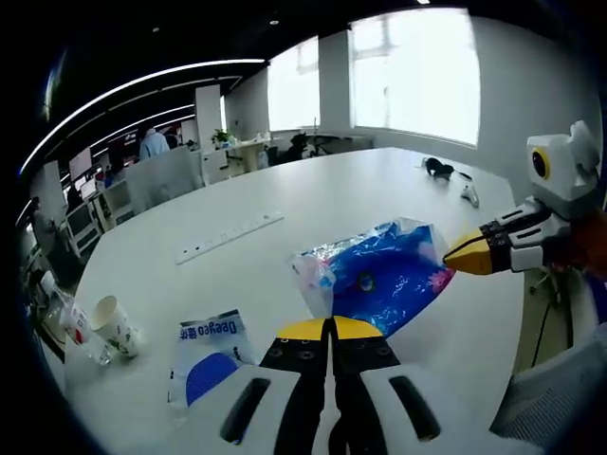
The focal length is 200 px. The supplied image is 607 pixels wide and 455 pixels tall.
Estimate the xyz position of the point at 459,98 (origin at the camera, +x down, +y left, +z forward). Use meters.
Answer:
(-1.390, -1.404, 1.337)

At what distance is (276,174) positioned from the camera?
2.960 ft

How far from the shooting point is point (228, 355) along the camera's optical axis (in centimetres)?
19.1

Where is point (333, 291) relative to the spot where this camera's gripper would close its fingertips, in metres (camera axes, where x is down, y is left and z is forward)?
(-0.009, -0.010, 0.016)

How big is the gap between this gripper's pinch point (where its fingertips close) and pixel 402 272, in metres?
0.085

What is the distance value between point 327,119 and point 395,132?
1.175m

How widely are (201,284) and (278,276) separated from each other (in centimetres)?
14.6

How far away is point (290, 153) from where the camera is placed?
2.455 m

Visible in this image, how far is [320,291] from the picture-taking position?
0.138m

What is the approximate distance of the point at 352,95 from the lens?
227.5 cm

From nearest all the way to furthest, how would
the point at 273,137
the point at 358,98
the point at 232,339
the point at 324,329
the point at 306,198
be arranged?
the point at 324,329, the point at 232,339, the point at 306,198, the point at 358,98, the point at 273,137

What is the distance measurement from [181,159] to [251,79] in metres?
4.616

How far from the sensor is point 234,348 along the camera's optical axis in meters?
0.200

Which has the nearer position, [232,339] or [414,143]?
[232,339]

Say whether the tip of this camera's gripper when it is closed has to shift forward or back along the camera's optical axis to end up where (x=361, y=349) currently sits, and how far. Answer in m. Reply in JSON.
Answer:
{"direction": "back", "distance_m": 0.052}

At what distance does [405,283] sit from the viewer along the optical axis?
0.159 meters

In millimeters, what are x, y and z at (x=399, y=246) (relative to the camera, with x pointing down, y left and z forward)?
(12, -70, 172)

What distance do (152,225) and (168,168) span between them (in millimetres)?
566

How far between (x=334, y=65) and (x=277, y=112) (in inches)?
71.80

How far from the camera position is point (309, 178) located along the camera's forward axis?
813 millimetres

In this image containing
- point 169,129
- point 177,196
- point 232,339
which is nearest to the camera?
point 232,339

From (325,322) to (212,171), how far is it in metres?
3.150

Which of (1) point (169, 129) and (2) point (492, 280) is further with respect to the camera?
(1) point (169, 129)

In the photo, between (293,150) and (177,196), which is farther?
(293,150)

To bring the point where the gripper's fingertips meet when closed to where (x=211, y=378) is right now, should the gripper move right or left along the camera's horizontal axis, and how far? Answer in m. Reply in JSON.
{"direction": "left", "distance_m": 0.124}

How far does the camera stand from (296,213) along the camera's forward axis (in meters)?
0.528

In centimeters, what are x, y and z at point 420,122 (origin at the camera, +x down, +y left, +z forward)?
(-126.5, -111.8, 183.9)
